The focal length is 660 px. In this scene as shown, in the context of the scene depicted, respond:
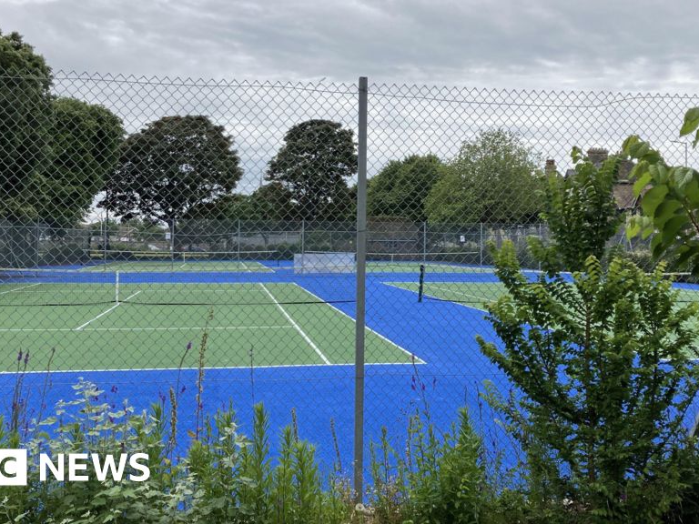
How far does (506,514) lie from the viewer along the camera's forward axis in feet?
11.6

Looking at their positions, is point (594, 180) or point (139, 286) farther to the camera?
point (139, 286)

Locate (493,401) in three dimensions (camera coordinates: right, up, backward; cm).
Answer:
(81, -79, -372)

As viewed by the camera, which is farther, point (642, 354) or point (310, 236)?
point (310, 236)

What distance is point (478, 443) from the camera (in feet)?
11.8

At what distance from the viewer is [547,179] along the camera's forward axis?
3.75 meters

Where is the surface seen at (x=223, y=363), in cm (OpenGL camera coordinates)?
(-221, -178, -1155)

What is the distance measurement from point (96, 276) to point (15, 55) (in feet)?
44.4

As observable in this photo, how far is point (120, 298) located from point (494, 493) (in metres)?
22.4

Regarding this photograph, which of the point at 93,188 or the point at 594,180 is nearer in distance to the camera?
the point at 594,180

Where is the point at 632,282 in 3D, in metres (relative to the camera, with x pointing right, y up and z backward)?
(1.45, -0.10, -3.40)

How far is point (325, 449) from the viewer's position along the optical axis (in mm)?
6346

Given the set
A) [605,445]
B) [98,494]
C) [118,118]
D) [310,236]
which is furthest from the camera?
[310,236]

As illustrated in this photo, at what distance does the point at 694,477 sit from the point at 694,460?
14 centimetres

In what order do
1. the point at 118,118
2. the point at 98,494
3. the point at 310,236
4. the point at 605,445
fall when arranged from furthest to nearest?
the point at 310,236 → the point at 118,118 → the point at 605,445 → the point at 98,494

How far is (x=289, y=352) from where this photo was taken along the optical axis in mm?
12875

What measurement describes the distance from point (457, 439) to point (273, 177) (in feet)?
9.05

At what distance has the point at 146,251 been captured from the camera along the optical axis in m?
11.4

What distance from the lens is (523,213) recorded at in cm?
567

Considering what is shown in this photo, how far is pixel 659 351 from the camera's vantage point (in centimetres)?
351

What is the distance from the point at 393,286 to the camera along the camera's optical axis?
2773 centimetres

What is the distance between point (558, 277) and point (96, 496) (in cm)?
253

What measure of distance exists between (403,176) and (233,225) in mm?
8329
